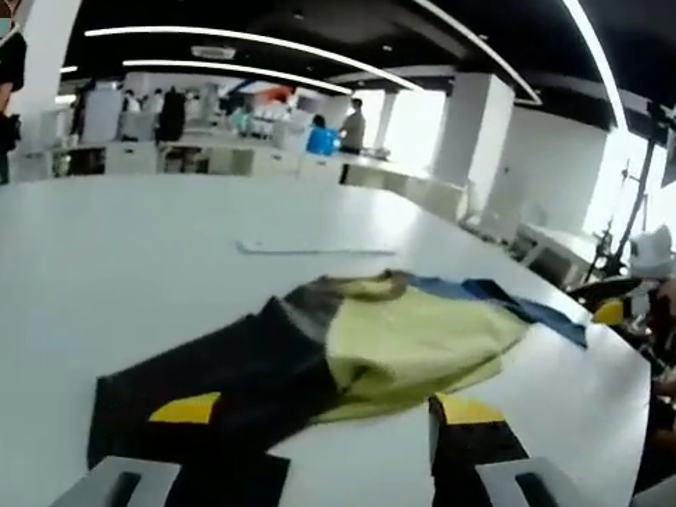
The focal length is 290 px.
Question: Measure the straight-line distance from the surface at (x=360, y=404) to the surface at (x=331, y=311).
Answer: 13.2 cm

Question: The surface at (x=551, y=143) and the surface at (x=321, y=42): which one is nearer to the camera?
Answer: the surface at (x=551, y=143)

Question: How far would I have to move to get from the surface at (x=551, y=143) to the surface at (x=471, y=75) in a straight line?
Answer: 173.1 cm

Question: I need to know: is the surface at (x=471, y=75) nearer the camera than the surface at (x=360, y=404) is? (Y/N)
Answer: N

